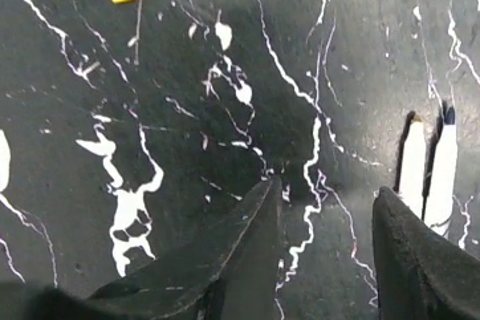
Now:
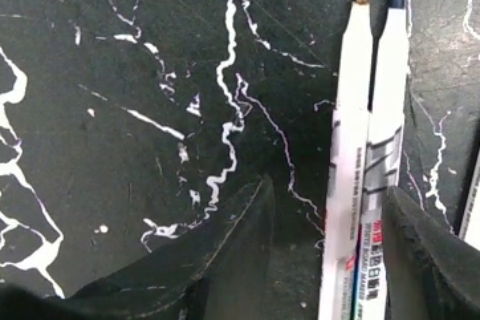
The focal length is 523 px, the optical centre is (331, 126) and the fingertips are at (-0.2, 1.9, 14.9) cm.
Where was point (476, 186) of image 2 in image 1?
out of view
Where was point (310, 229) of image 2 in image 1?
[366, 289]
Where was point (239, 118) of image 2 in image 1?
[317, 202]
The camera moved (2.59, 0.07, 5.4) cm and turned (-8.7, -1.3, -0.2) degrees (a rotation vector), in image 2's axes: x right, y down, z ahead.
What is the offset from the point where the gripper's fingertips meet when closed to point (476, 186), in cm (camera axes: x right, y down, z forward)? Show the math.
Same point in image 1: out of view, so can't triangulate
Depth by eye ~ 15.4 cm
Right of the camera = (x - centre x) * depth / focal length = (476 - 331) * 15.4 / 523 = 4.3 cm
Down from the camera = (y - centre y) * depth / focal length = (186 - 126) * 15.4 / 523 = 1.8 cm
Offset = (right, down, depth) - fingertips = (4.3, 1.8, 15.4) - (-0.2, 1.9, 14.9) = (4.5, -0.1, 0.5) cm
Between the fingers? maybe
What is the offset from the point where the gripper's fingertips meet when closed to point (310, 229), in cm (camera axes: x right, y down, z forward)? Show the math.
Same point in image 1: (366, 289)
Lens distortion: small
With the camera's turn undone = (366, 289) rotated by (8.7, 1.3, 0.2) degrees = (376, 206)
Disparity in x = 376 - 310 = 66 px
Pixels from centre = 376 - 331 = 45 px
Depth = (focal length * move right - pixels from centre * move ahead) / disparity = (523 * 2.59 - 45 * 5.4) / 66 = (1354.57 - 243) / 66 = 1111.57 / 66 = 16.8 cm
Right of the camera = (x - centre x) * depth / focal length = (310 - 331) * 16.8 / 523 = -0.7 cm
Down from the camera = (y - centre y) * depth / focal length = (229 - 126) * 16.8 / 523 = 3.3 cm
Offset = (right, down, depth) - fingertips = (-0.7, 3.3, 16.8) - (-0.2, 1.9, 14.9) = (-0.5, 1.4, 1.9) cm
Between the fingers? no
